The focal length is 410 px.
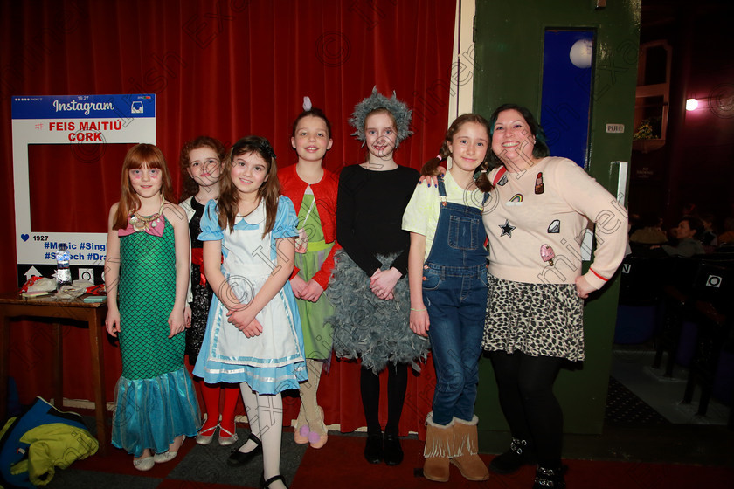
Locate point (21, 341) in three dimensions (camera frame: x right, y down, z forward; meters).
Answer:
(-2.49, 0.70, 2.99)

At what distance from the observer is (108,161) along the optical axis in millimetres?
2795

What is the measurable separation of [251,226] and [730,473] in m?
2.94

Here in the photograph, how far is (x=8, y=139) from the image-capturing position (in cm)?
287

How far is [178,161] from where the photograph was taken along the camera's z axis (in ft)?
8.91

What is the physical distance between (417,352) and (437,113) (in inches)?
55.4

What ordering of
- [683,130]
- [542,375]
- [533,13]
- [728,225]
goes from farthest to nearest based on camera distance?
[683,130], [728,225], [533,13], [542,375]

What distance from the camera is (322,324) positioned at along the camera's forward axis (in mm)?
2316

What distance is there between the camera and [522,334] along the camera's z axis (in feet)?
6.64

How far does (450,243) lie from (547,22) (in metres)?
1.48

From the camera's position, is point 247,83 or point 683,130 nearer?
point 247,83

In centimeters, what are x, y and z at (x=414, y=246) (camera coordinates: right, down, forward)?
(23, 1, 203)

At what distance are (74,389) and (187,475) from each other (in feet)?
4.53

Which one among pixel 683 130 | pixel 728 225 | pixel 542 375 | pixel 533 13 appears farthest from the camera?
pixel 683 130

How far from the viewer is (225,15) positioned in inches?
103

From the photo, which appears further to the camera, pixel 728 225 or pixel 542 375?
pixel 728 225

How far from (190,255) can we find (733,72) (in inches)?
403

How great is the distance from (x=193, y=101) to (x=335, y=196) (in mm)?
1219

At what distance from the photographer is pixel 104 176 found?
9.18ft

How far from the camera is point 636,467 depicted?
92.5 inches

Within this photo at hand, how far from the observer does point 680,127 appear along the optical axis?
29.0ft

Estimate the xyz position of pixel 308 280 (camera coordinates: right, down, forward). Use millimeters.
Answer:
(-328, 202, 2303)

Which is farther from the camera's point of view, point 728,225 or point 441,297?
point 728,225
